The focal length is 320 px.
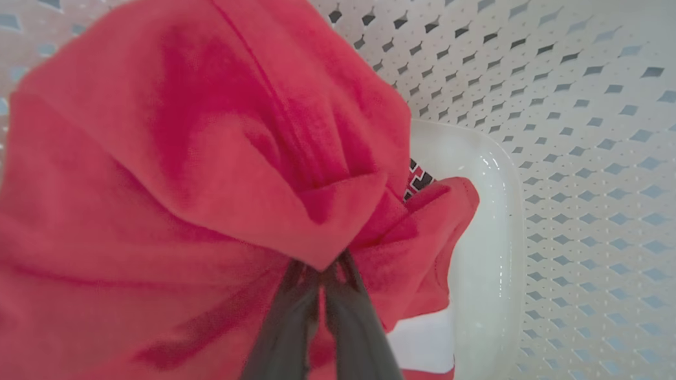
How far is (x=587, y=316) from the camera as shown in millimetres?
157

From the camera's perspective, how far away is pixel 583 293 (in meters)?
0.159

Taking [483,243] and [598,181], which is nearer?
[598,181]

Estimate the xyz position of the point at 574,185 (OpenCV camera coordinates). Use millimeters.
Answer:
(117, -2, 159)

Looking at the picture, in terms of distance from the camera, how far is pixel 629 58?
0.117m

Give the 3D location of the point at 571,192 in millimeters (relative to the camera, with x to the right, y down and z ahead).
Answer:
(117, 1, 161)

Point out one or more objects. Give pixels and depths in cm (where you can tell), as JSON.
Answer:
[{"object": "basket", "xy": [597, 155], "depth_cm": 14.5}, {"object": "clothes", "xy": [176, 187]}]

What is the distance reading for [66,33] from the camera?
101 millimetres

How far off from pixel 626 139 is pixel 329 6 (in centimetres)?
13.3

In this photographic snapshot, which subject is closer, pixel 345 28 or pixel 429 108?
pixel 345 28

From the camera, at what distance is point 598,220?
0.494 ft

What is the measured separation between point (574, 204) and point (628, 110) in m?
0.052

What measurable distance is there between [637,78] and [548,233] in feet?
0.288

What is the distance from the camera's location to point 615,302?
0.474ft

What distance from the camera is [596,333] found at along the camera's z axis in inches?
5.99

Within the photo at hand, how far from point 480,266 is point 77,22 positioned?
0.237 m

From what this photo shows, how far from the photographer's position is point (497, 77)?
0.153 metres

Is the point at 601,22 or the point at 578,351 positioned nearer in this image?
the point at 601,22
